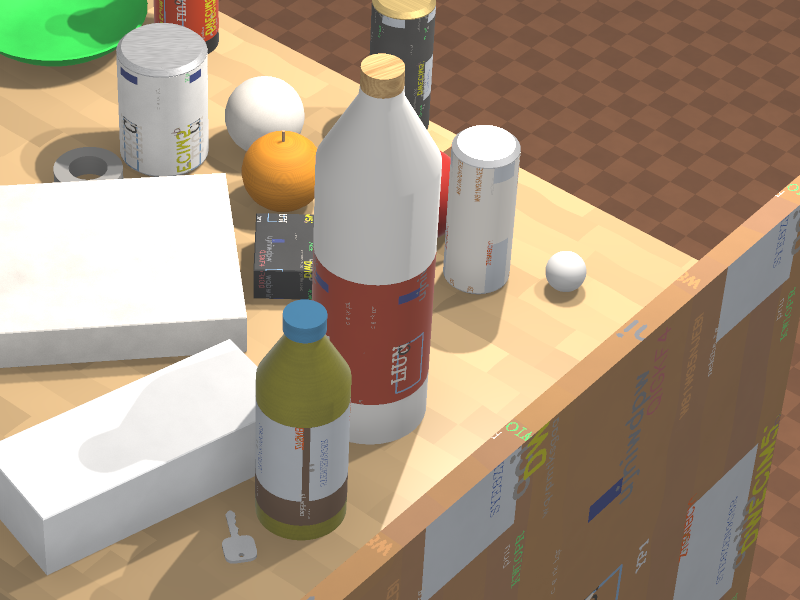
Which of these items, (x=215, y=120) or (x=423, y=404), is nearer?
(x=423, y=404)

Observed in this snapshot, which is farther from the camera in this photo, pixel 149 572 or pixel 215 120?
pixel 215 120

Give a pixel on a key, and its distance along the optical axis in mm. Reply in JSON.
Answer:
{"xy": [238, 544], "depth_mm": 1769}

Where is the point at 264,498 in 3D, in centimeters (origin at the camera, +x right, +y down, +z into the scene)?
(-9.6, 14.0, 176.8)

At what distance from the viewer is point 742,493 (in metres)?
2.09

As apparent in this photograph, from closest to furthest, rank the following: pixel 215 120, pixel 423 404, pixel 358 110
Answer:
1. pixel 358 110
2. pixel 423 404
3. pixel 215 120

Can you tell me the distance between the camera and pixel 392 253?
1.74 meters

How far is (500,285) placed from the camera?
198.8cm

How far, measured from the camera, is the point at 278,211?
2.04 m

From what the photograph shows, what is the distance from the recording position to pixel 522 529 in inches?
68.97

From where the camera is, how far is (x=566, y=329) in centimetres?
196.2

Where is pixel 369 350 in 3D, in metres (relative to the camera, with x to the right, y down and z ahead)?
(-0.022, 0.036, 1.794)

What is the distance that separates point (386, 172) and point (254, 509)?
0.900 feet

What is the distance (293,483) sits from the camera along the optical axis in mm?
1741

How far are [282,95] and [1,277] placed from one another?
298 mm

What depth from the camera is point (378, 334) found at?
178.4 cm

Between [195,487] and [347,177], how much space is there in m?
0.26

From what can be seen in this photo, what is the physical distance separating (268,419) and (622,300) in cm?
39.3
